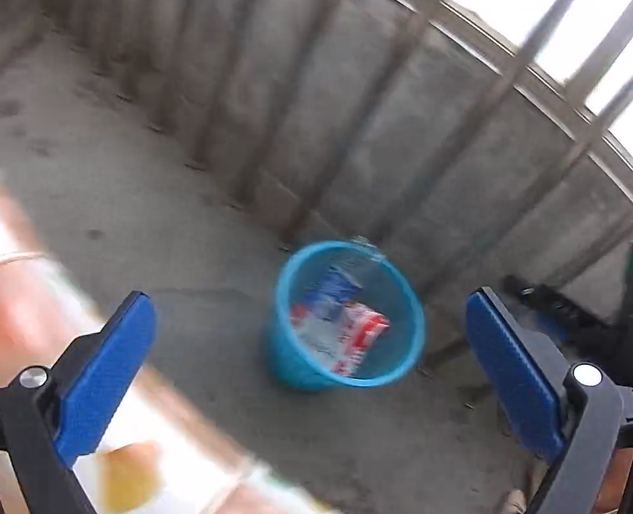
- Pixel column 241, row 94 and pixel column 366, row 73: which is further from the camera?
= pixel column 241, row 94
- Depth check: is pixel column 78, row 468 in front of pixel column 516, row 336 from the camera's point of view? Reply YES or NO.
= NO
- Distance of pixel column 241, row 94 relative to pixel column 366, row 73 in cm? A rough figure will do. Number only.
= 29
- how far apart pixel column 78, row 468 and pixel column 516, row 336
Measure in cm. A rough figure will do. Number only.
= 20
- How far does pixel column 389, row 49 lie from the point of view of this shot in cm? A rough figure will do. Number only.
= 57
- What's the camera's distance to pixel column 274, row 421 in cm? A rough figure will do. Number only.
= 68
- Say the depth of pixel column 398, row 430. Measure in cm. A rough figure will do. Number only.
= 76
